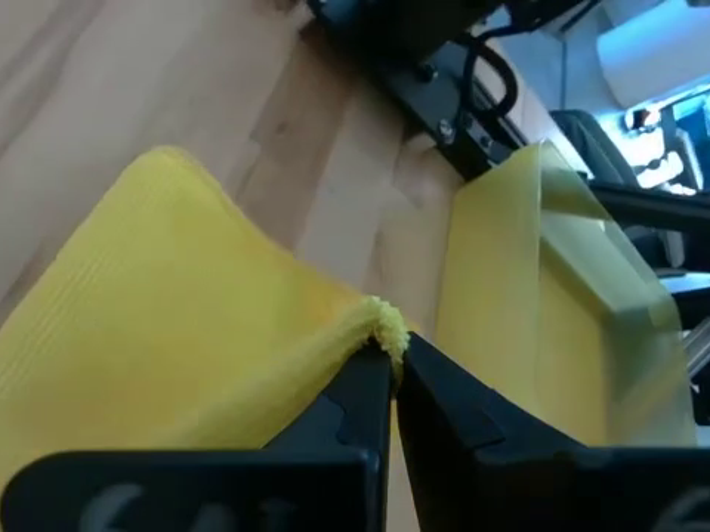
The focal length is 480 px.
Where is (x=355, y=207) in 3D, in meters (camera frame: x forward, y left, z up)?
(0.260, 0.000, 0.032)

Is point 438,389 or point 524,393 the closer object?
point 438,389

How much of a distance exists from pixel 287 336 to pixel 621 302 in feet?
1.155

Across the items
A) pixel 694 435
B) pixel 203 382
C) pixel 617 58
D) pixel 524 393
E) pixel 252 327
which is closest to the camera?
pixel 203 382

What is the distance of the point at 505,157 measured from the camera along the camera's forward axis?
13.95 inches

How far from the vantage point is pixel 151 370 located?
0.531 feet

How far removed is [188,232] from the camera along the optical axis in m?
0.184

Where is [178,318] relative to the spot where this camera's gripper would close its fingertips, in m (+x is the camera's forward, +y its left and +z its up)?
(0.064, 0.072, 0.001)

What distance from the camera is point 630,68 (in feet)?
10.583

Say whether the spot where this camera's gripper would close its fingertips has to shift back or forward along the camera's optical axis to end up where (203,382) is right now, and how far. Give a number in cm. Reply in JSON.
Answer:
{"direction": "forward", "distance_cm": 6.4}

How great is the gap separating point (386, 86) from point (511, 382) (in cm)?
17.4

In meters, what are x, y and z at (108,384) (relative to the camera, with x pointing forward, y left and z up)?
(0.151, 0.079, -0.038)

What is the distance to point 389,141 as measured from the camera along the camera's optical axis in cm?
29.7

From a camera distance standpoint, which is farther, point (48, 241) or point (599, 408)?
point (599, 408)

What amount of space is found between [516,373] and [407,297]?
2.93 inches

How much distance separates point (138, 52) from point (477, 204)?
21.0 cm

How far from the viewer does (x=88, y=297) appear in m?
0.153

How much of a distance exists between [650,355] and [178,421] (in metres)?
0.405

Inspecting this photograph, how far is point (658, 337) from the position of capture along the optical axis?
419mm

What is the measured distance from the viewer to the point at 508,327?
0.783 feet

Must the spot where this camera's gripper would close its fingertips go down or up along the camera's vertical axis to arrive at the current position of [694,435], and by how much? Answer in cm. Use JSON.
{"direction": "down", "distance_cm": 11.0}

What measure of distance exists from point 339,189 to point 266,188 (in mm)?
47

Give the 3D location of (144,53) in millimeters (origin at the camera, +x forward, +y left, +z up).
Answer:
(193, 86, 87)

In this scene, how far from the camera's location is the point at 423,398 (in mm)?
78

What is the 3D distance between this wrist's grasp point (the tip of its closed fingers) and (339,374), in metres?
0.030

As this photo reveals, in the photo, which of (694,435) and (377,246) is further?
(694,435)

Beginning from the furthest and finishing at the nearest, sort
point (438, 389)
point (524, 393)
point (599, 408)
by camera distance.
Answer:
point (599, 408) → point (524, 393) → point (438, 389)
